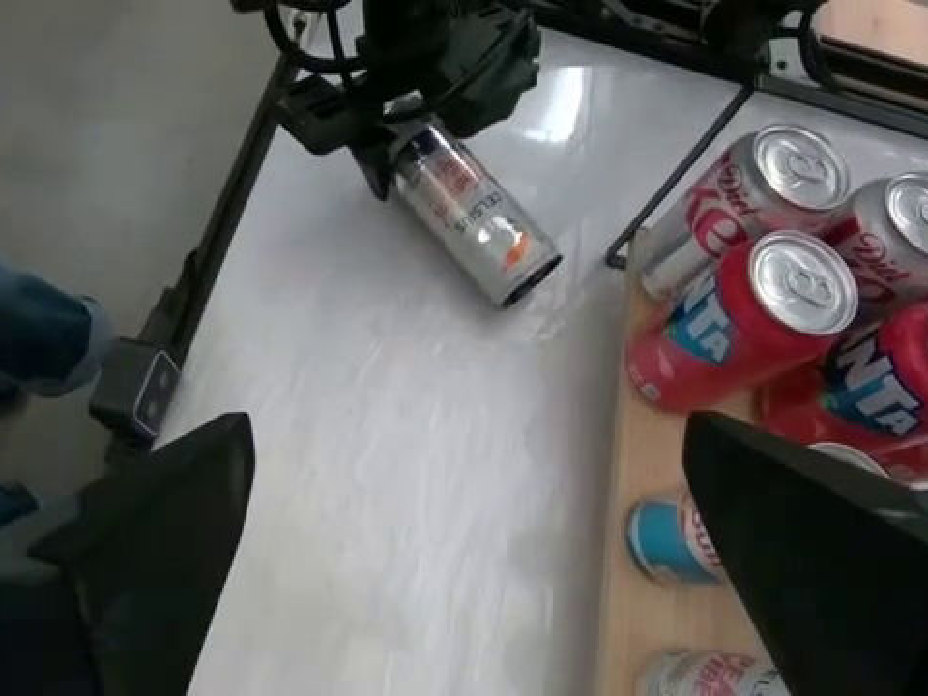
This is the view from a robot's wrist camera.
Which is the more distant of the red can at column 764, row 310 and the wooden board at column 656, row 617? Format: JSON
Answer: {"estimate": "wooden board"}
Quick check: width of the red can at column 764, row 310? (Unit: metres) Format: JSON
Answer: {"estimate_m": 0.059}
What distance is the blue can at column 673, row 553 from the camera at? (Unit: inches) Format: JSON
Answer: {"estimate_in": 12.1}
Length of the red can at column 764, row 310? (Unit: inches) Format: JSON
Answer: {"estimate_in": 4.7}
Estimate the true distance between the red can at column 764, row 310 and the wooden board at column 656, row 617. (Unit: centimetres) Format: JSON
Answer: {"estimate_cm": 17.5}
